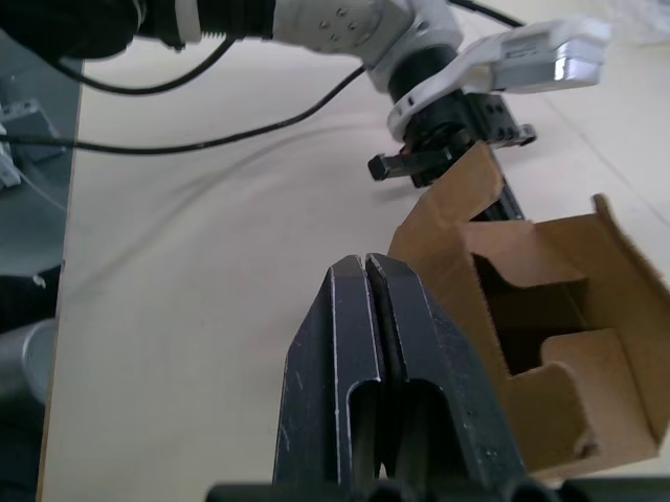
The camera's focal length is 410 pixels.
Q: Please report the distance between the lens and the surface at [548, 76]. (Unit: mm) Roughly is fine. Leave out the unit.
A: 175
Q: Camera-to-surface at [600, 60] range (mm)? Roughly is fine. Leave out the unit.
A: 175
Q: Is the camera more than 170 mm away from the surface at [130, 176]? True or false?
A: true
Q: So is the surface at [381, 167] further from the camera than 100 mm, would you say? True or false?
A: true
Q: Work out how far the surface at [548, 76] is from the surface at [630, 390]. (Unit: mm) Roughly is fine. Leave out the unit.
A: 129
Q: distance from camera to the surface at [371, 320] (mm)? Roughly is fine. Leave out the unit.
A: 68
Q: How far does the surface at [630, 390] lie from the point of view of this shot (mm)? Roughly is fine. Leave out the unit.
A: 122
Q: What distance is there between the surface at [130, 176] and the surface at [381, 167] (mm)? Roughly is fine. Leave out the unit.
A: 184
